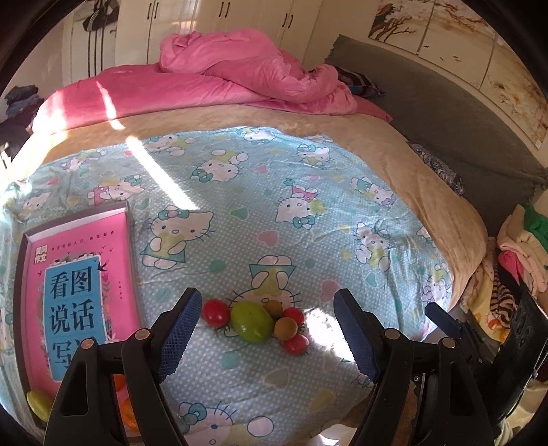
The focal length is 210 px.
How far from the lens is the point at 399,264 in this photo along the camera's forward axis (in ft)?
1.113

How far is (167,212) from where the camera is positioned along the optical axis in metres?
0.302

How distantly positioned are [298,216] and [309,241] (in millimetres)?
52

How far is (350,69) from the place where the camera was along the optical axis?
132.2cm

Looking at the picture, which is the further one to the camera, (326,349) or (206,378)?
(326,349)

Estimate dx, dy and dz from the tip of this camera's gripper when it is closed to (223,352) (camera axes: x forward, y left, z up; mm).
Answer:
(77, 51, -97)

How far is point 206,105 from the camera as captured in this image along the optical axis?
59.7 centimetres

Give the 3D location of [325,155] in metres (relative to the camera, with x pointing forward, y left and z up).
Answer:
(0.521, -0.149, 0.211)

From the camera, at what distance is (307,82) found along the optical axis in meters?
0.531

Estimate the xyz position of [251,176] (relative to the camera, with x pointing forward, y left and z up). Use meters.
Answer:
(0.399, 0.035, 0.113)

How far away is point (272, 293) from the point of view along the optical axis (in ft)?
0.871

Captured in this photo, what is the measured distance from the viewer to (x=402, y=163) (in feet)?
2.220

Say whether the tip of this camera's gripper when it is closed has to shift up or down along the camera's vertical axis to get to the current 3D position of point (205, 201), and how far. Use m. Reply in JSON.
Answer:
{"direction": "up", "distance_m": 0.090}

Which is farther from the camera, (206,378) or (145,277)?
(145,277)

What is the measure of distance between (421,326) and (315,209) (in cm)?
29.5

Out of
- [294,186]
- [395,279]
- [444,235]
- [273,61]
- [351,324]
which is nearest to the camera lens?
[351,324]

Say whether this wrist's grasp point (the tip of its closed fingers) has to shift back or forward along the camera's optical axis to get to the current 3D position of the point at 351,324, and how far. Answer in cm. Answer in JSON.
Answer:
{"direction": "back", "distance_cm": 4.4}

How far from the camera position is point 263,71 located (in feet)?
1.691

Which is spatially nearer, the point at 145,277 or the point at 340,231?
the point at 145,277

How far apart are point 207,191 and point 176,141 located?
0.638 feet

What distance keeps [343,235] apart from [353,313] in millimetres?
276

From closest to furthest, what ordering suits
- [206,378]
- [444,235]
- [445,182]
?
[206,378]
[444,235]
[445,182]

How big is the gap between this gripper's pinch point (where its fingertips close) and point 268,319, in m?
0.103

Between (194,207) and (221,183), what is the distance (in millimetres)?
72

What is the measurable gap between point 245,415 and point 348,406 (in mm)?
128

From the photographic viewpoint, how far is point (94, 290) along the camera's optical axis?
191 millimetres

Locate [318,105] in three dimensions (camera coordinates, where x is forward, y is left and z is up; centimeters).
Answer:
(75.2, -20.4, 54.5)
